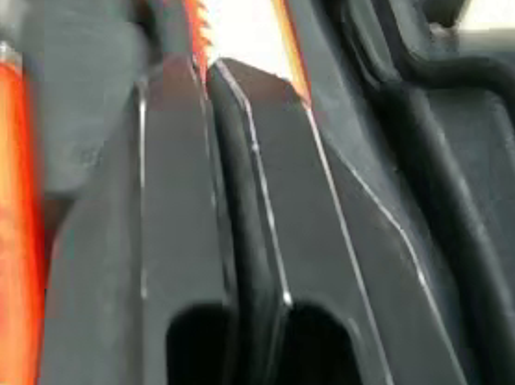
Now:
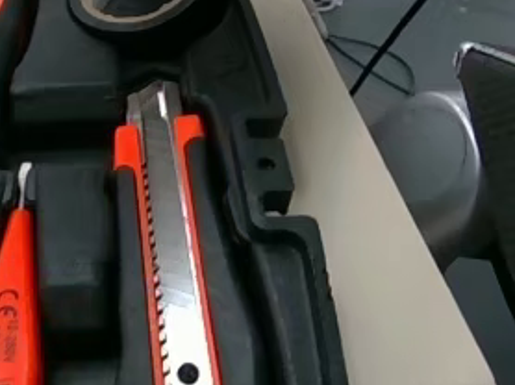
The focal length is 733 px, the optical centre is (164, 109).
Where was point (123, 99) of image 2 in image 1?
out of view
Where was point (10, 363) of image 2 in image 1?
out of view
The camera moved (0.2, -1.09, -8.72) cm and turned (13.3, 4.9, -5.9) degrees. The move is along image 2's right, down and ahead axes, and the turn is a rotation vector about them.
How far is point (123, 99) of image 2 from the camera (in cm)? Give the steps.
Match in image 1: out of view, so can't triangulate
Depth by eye ≈ 24.2 cm
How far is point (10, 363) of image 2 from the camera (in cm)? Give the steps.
Match in image 1: out of view, so can't triangulate
Depth by eye ≈ 17.1 cm
